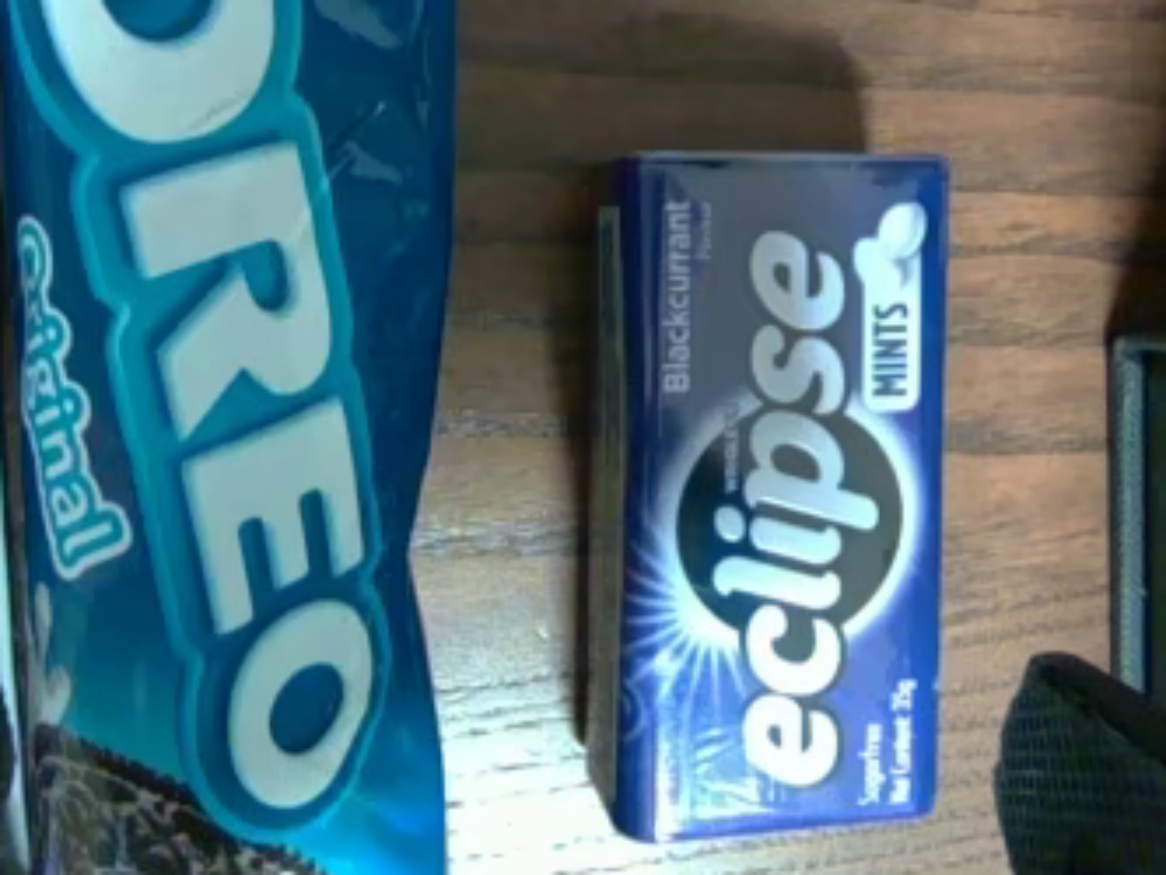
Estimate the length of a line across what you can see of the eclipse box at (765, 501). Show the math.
Actual span: about 7.5 cm
Edge pixels: (760, 829), (772, 154)
Apparent span = sqrt((772 - 760)^2 + (829 - 154)^2) = 675 px
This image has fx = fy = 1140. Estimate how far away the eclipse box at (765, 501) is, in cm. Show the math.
Distance from the camera = focal length * actual span / apparent span = 1140 * 7.5 / 675 = 12.7 cm
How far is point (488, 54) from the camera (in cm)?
14.0
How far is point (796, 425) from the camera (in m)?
0.124
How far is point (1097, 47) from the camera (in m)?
0.154
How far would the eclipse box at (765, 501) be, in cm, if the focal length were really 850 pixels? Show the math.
Distance from the camera = focal length * actual span / apparent span = 850 * 7.5 / 675 = 9.4 cm
